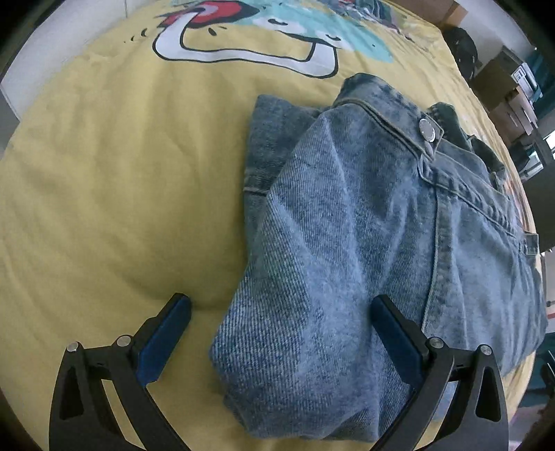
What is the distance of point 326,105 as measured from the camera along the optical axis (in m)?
0.151

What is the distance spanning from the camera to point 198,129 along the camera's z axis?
4.88 inches

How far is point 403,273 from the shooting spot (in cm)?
11.1

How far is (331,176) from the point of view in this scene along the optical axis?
0.325 ft

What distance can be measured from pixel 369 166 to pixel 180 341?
0.462 ft

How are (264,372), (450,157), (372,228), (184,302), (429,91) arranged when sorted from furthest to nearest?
(429,91) → (450,157) → (372,228) → (184,302) → (264,372)

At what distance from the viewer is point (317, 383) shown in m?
0.069

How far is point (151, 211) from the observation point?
10.5 centimetres

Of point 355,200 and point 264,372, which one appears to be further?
point 355,200

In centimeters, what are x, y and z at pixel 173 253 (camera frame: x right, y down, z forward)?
(-5.5, 1.0, 10.2)

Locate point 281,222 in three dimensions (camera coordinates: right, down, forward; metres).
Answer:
(0.001, -0.005, 0.085)

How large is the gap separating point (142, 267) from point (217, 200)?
56mm

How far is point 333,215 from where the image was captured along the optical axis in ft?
0.317

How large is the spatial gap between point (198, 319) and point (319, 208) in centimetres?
8.1

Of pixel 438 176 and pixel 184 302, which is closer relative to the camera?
pixel 184 302

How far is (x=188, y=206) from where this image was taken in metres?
0.110

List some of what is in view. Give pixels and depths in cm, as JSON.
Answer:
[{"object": "round metal snap button", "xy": [427, 130], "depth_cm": 10.4}]

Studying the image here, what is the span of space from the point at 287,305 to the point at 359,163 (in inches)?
3.40
